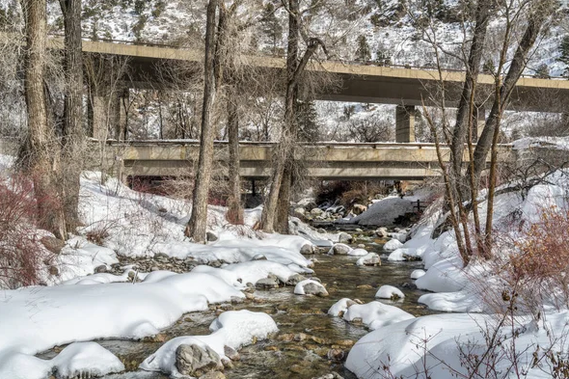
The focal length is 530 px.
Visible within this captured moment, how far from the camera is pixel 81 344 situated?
20.9 feet

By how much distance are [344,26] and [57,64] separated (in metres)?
9.27

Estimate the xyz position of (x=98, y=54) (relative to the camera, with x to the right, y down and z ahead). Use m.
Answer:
(-9.02, -6.56, 25.82)

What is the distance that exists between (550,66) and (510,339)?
277 ft

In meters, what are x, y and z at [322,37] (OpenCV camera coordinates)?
(1.27, -5.07, 17.67)

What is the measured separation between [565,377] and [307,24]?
1558cm

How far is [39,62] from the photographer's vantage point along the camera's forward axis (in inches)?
476

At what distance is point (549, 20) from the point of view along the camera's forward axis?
1250 centimetres

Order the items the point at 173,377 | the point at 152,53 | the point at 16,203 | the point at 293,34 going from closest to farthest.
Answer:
1. the point at 173,377
2. the point at 16,203
3. the point at 293,34
4. the point at 152,53

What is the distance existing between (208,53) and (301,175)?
5.96 m

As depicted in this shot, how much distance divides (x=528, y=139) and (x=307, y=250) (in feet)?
34.8

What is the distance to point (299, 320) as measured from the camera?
8.85 meters

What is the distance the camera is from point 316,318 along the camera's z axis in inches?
354

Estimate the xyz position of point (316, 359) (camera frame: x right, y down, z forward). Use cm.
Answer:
(43, 225, 704)

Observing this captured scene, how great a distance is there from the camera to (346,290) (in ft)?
37.3

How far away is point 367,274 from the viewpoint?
1350 centimetres

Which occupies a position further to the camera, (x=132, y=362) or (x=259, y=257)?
(x=259, y=257)

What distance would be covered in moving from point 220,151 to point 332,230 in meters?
7.63

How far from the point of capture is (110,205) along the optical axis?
56.0ft

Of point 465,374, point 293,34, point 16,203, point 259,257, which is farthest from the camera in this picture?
point 293,34

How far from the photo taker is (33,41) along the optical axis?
12.1 metres

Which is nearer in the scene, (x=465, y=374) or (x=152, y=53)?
(x=465, y=374)

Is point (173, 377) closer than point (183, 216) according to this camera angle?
Yes
